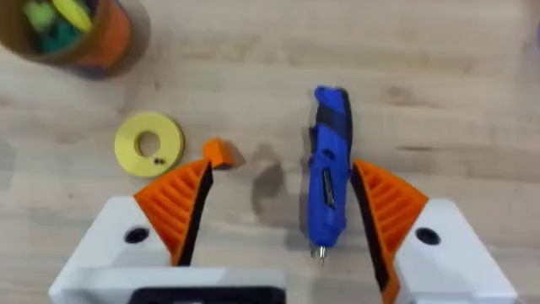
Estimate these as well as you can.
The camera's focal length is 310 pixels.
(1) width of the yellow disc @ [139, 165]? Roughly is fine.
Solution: 92 mm.
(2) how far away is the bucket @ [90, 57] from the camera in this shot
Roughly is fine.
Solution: 375 mm.
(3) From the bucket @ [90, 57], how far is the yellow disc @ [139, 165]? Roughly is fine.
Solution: 144 mm.
